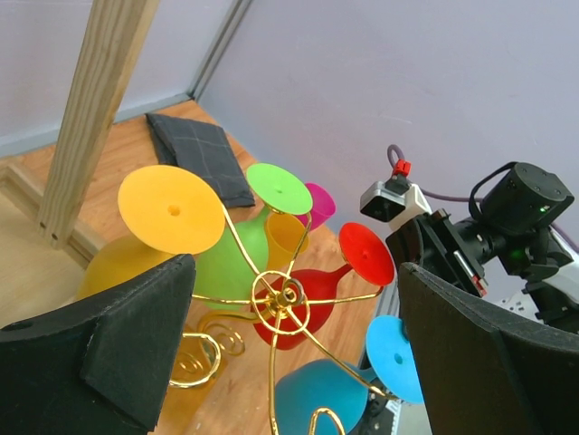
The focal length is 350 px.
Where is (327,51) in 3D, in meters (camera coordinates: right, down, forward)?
(0.073, -0.386, 0.803)

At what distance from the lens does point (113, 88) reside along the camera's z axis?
1.095 ft

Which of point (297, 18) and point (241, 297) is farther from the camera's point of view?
point (297, 18)

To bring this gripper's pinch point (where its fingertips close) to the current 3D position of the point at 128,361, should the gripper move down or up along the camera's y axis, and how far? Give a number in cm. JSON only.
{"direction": "down", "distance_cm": 1.9}

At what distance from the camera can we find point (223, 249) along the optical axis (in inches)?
15.50

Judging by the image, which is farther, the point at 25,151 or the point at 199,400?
the point at 25,151

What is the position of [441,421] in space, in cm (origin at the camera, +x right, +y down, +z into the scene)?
(4.3, 5.9, 10.2)

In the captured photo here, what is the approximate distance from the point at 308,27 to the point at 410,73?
251 millimetres

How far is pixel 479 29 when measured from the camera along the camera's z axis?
0.67 m

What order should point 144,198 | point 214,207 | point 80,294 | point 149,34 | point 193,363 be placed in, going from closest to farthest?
point 144,198 → point 214,207 → point 80,294 → point 193,363 → point 149,34

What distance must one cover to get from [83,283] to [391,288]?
2.656 feet

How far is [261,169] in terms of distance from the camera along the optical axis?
1.213 ft

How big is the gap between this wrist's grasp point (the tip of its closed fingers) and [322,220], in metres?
0.56

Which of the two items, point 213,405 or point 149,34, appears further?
point 149,34

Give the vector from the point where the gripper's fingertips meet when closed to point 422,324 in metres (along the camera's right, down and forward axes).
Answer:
(0.044, 0.017, -0.030)

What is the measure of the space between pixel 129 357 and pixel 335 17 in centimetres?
83.4

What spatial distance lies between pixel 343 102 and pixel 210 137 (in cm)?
32.7

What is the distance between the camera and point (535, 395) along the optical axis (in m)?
0.06

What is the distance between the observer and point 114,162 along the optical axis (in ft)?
2.19

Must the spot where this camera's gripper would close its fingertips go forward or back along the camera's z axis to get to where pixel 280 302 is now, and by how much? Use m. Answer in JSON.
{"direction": "forward", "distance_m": 0.136}

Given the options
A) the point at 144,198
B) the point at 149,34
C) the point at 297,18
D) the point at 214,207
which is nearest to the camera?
the point at 144,198

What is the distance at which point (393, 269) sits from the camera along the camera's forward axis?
0.38 metres

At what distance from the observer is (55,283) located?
48.4 centimetres

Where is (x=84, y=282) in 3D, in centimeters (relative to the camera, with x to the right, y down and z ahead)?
(-18.5, 5.4, 30.7)

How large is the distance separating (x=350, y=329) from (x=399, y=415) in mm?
194

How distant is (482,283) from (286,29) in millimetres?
722

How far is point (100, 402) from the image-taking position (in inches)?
3.19
